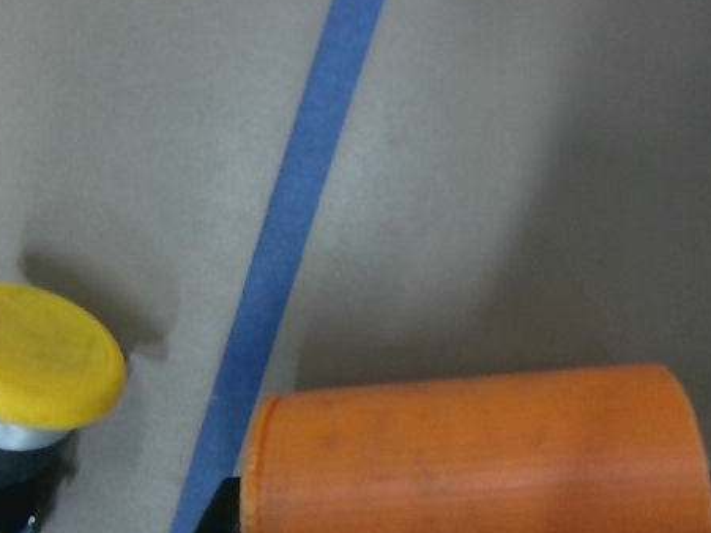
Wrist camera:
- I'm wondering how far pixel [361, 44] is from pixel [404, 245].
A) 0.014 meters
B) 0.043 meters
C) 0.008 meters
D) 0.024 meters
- B)
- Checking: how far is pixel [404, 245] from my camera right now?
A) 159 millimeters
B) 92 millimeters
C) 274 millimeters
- A)
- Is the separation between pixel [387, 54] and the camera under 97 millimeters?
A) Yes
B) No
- B)
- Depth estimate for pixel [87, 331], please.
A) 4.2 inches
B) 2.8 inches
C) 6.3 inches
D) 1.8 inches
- C)
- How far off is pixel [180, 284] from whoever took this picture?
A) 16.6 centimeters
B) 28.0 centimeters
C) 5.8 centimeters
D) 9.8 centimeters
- A)
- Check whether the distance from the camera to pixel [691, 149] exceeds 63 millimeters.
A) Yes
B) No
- A)
